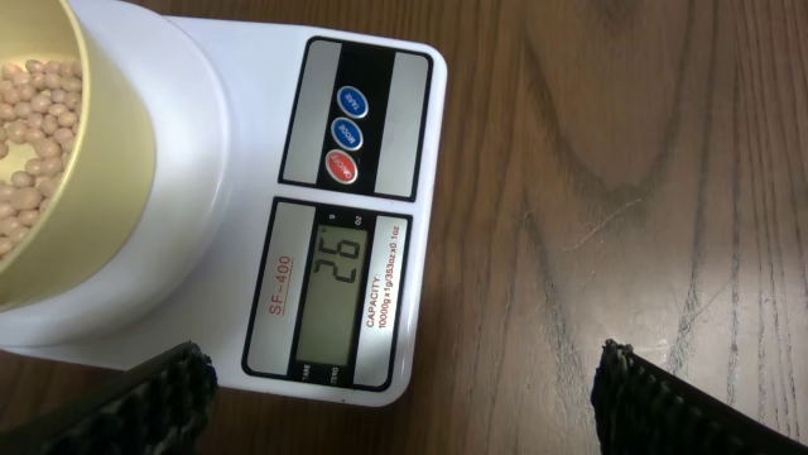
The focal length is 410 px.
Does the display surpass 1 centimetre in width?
yes
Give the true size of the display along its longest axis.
Probably 5.2 centimetres.
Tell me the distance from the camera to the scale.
17.1 centimetres or so.
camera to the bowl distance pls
About 11.4 centimetres from the camera.
